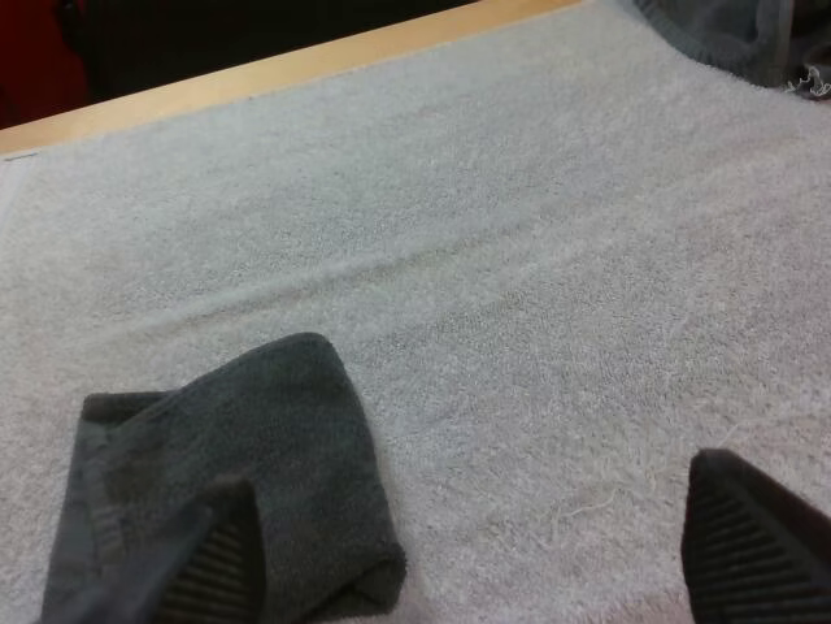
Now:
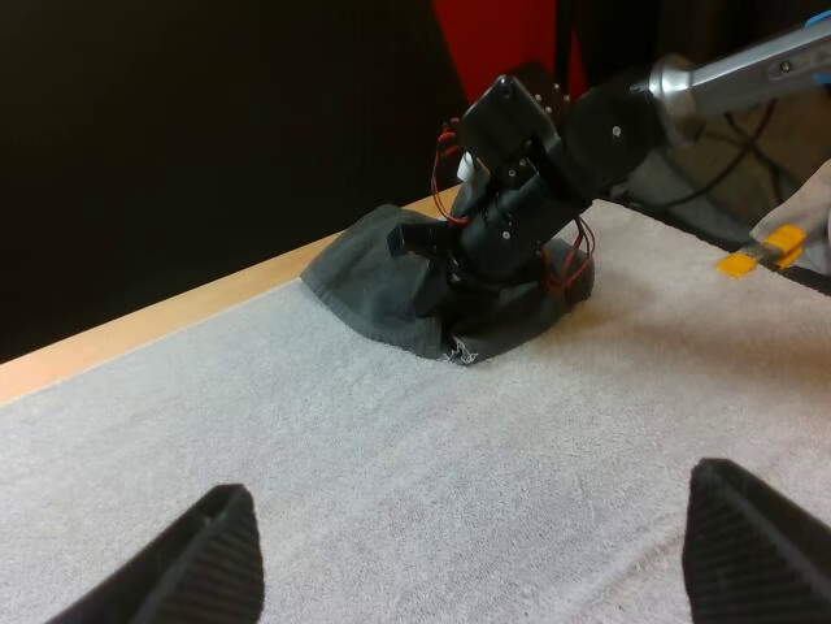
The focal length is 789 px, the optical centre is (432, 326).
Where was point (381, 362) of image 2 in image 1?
[704, 85]
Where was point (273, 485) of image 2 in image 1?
[559, 191]
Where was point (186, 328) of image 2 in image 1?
[487, 31]
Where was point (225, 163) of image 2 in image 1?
out of view
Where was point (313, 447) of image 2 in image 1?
[609, 161]
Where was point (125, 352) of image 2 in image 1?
[422, 49]
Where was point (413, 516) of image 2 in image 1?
[718, 246]
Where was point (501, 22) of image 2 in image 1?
out of view
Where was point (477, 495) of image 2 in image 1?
[804, 237]
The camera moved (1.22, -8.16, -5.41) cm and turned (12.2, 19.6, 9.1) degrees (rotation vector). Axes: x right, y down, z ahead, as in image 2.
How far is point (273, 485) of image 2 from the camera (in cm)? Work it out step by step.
Match in image 1: (559, 191)
Lens distortion: small
Without the rotation = (559, 191) rotated by (-12.2, -19.6, -9.1) degrees = (277, 364)
Disparity in y = 364 − 485 = -121 px
Pixels from centre = 364 − 326 = 38 px
Depth = (focal length × move down − pixels from centre × move ahead) / disparity = (789 × (-8.16) − 38 × (-5.41)) / (-121) = (-6438.24 − (-205.58)) / (-121) = -6232.66 / (-121) = 51.5 cm
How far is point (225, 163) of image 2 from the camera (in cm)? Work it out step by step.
Match in image 1: out of view, so can't triangulate
Depth by eye ≈ 82.5 cm
